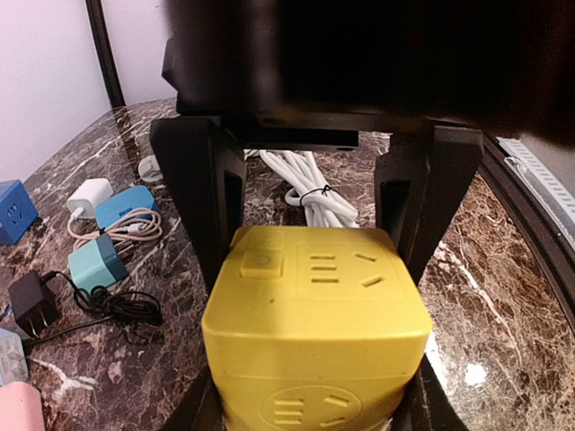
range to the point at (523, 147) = 354 millimetres.
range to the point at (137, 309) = 195 millimetres.
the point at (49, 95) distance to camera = 496 millimetres.
